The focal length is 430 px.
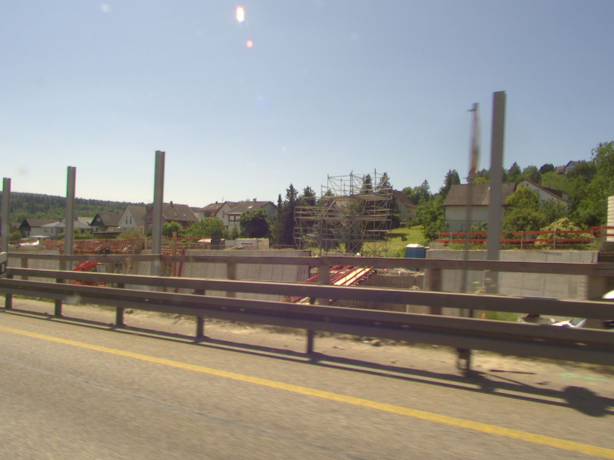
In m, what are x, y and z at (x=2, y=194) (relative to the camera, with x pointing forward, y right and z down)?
(18.79, -13.48, -1.50)

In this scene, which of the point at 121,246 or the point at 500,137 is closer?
the point at 500,137

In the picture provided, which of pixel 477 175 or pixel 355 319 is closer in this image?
pixel 477 175

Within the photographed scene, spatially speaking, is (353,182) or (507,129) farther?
(353,182)

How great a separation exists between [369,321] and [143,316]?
2060cm

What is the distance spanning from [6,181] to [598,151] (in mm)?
79159

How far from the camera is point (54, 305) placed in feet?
32.5

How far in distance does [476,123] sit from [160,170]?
36.5 feet

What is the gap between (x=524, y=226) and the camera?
5682 cm

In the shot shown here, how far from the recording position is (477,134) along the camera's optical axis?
193 inches

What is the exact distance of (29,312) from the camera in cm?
889

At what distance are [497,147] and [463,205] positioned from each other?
7451 cm

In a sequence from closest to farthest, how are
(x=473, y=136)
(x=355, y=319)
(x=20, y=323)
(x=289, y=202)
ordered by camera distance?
(x=473, y=136), (x=20, y=323), (x=355, y=319), (x=289, y=202)

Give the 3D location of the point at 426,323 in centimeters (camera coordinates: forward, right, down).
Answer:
(2386, 647, 492)

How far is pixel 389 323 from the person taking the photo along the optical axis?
98.9ft

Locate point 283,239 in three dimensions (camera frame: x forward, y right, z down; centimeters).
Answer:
(6742, -360, 144)

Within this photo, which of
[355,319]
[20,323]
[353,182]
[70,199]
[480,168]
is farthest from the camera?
[353,182]

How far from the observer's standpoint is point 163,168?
14.1 metres

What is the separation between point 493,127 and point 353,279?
81.9 feet

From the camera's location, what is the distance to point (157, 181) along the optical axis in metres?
13.9

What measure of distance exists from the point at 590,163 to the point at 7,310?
270ft

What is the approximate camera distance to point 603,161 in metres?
73.9

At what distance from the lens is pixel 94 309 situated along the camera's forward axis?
366 inches
